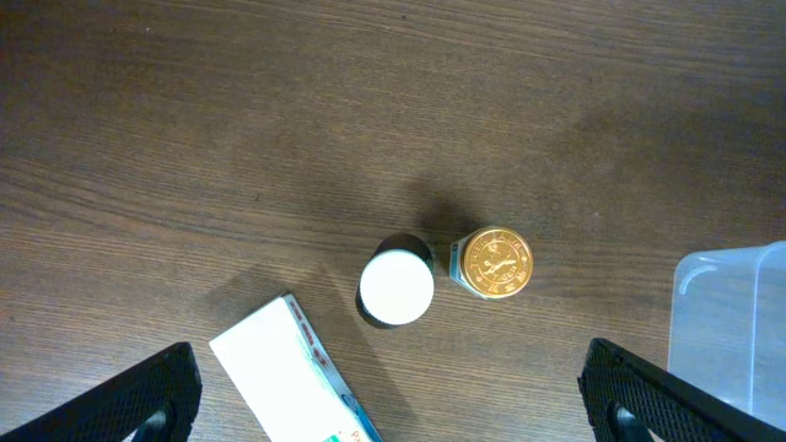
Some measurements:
the white cap span across (m) ... 0.03
direct distance the white cap @ 397,278–the gold-lidded jar @ 493,262 (m) ... 0.08
the gold-lidded jar camera distance (m) ... 0.22
sensor-to-white cap distance (m) ... 0.16
